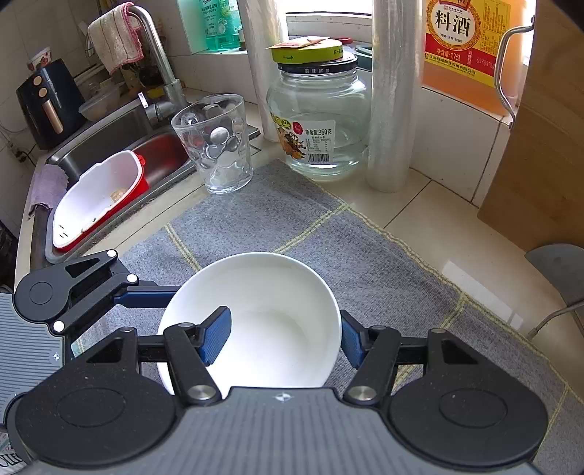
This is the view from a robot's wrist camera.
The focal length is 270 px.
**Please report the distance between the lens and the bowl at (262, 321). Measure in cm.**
16.4 cm.

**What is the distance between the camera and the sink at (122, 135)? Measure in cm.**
70.8 cm.

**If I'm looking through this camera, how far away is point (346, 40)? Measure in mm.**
310 mm.

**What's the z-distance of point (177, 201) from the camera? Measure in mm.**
318 mm.

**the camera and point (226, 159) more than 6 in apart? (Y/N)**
Y.

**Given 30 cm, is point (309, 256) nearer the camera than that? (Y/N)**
Y.

